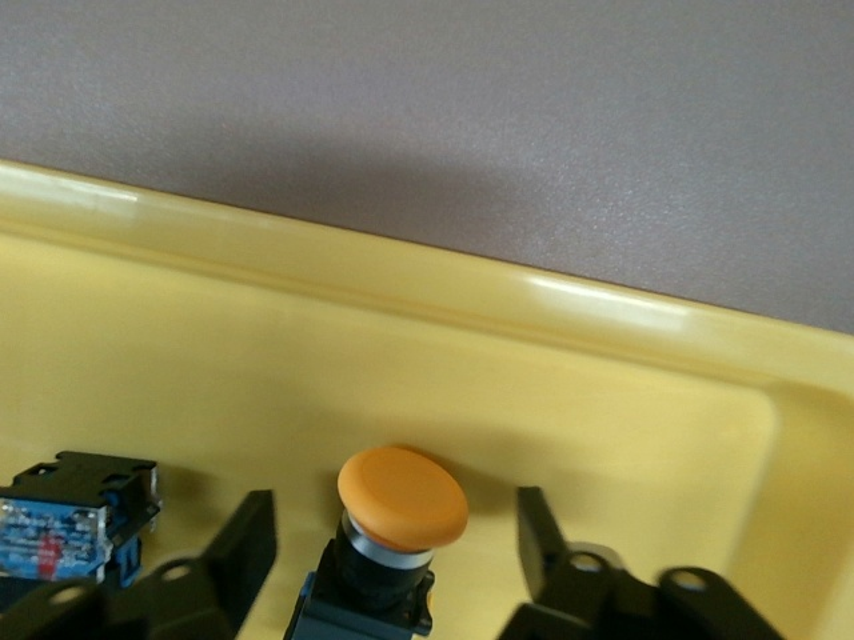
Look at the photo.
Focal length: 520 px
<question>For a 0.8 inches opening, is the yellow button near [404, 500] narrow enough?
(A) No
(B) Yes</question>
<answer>(A)</answer>
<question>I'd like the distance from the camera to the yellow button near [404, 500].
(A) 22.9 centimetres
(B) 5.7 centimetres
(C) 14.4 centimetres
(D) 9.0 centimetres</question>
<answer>(C)</answer>
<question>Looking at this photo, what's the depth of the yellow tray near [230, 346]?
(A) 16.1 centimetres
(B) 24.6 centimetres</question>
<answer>(A)</answer>
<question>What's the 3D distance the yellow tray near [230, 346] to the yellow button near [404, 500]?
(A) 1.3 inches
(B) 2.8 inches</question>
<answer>(B)</answer>
